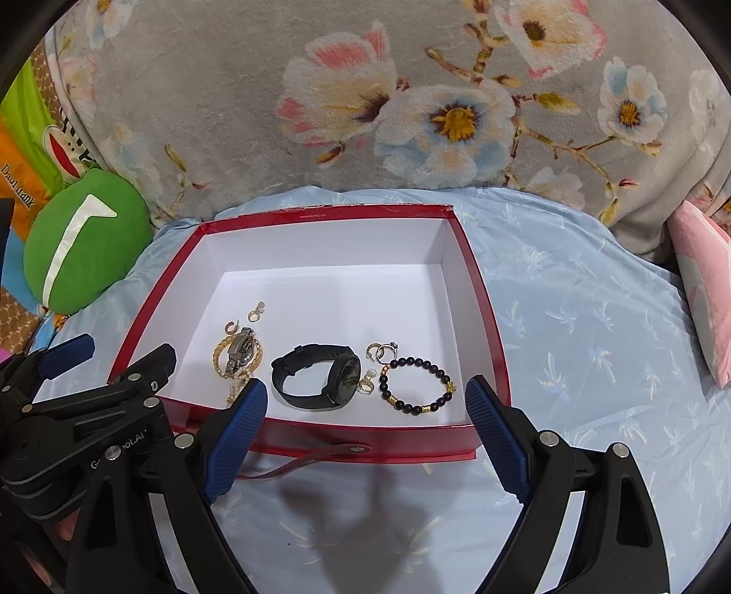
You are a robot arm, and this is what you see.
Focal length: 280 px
* **the surface at (469, 304)/the surface at (253, 100) farther from lens:** The surface at (253, 100).
* **the surface at (442, 479)/the surface at (410, 342) farther from lens:** The surface at (410, 342).
* **the surface at (161, 408)/the surface at (201, 234) farther from lens:** The surface at (201, 234).
* **the surface at (541, 364) depth from viewpoint:** 26.2 cm.
* **point-to-point distance the surface at (541, 364)–the surface at (469, 304):** 11.6 cm.
* **spatial distance the surface at (161, 408) to the surface at (201, 234):** 31.7 cm.
